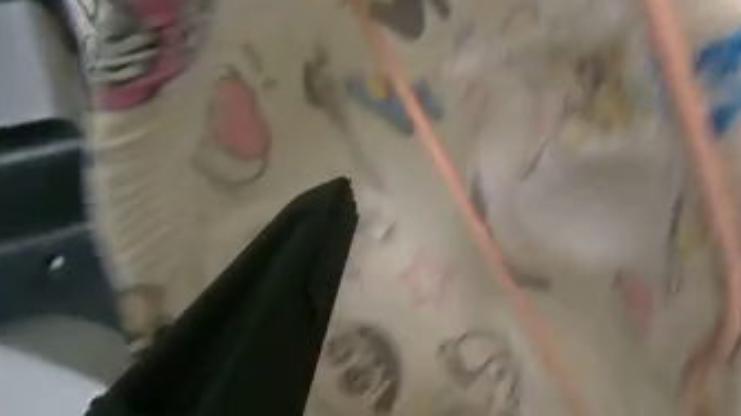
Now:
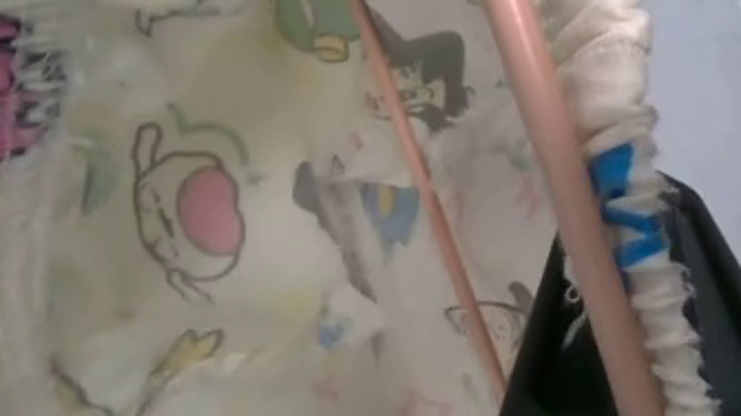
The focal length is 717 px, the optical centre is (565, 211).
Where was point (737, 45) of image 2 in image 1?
out of view
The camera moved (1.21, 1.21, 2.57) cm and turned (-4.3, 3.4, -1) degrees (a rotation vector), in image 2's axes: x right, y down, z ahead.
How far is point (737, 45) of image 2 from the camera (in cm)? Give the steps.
Match in image 1: out of view, so can't triangulate
Depth by eye ≈ 152.2 cm
